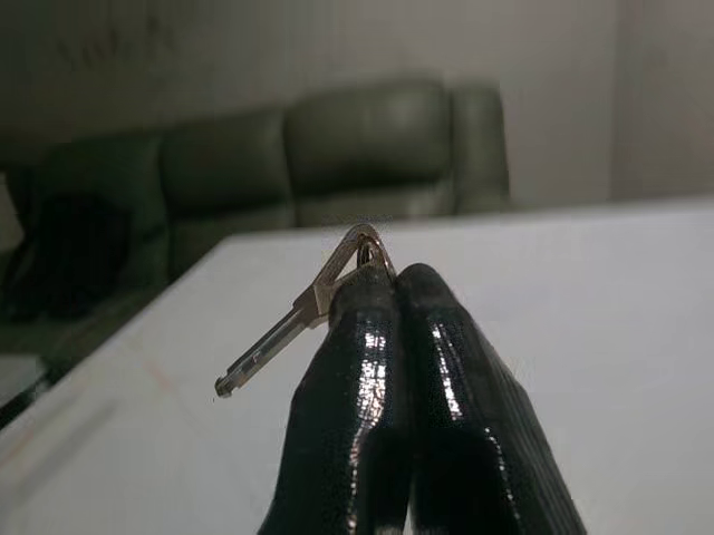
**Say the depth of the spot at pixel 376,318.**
Looks like 7.2 cm.

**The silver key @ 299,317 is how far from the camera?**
Looks like 11.4 cm.

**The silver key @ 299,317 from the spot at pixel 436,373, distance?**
roughly 5.5 cm

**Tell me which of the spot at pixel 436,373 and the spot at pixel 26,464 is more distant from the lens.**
Looks like the spot at pixel 26,464.

